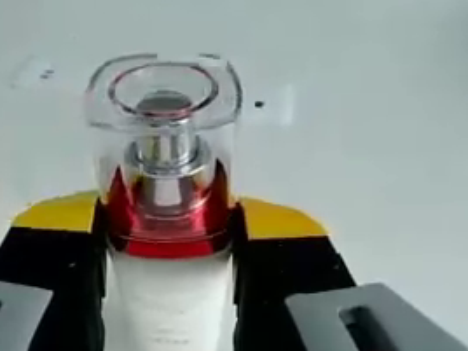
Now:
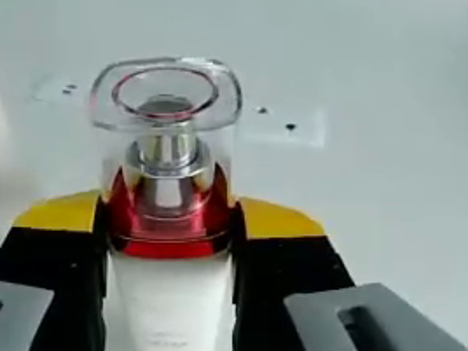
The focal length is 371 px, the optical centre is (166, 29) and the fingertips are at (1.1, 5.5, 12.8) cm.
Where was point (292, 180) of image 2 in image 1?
[271, 163]
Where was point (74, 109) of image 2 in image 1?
[54, 95]
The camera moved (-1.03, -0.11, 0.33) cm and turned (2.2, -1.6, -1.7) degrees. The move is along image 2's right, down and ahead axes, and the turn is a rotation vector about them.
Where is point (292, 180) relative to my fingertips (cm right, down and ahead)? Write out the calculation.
Same point in image 1: (271, 163)
Lens distortion: too large to triangulate
Estimated depth: about 25.5 cm
Right of the camera: about 9.7 cm
Down from the camera: about 11.6 cm
Offset = (right, down, depth) - fingertips = (9.7, 11.6, 25.5) - (1.1, 5.5, 12.8) = (8.6, 6.1, 12.7) cm
Is that point where the fingertips would close? no
